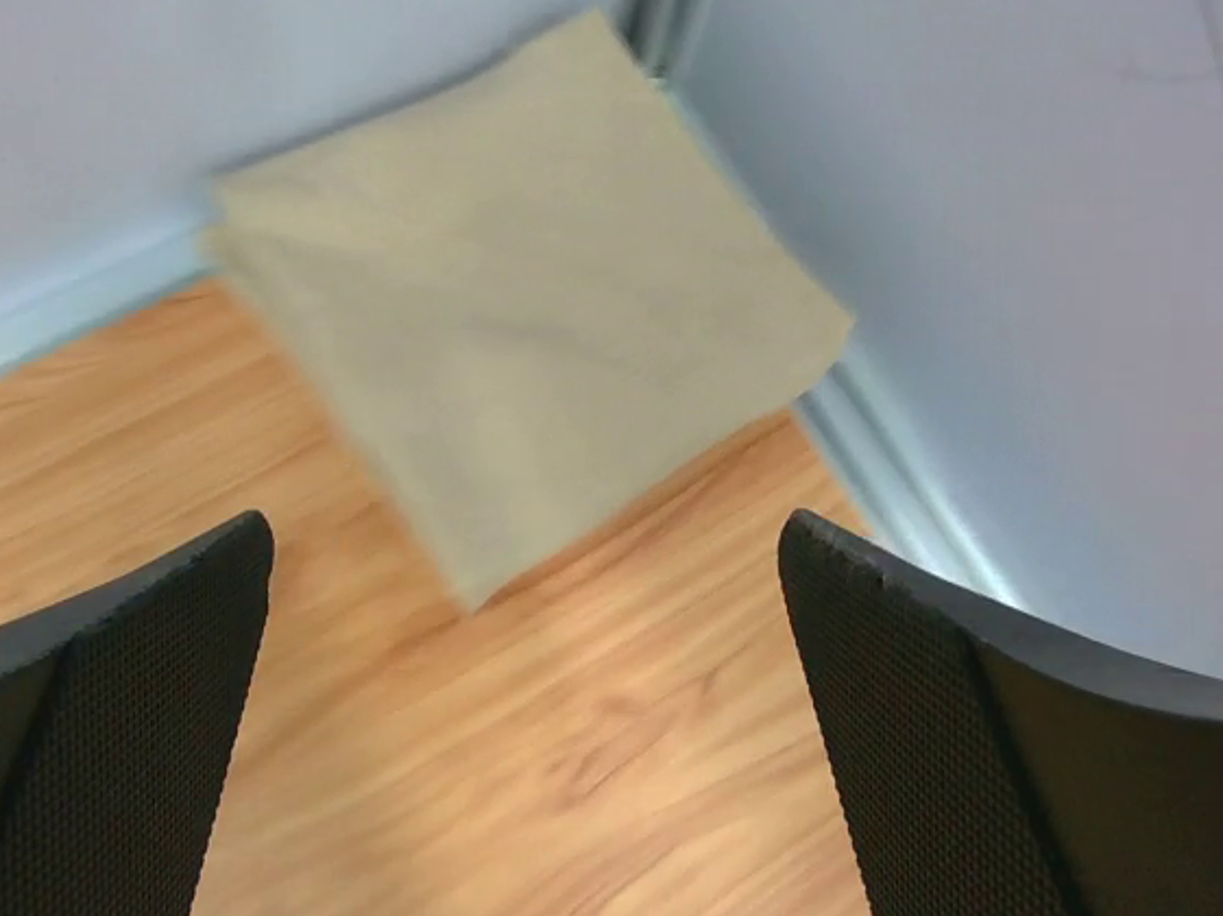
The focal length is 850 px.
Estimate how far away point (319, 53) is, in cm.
35.2
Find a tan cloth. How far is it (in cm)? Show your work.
Location: (530, 299)
Edge pixels: (404, 109), (665, 475)
Size in pixels = sqrt((665 - 404)^2 + (475 - 109)^2) = 450 px
Physical size: about 21.4 cm
Distance from the camera = focal length * physical size / size in pixels = 850 * 21.4 / 450 = 40.4 cm
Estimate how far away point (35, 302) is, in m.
0.383
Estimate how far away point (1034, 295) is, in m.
0.317
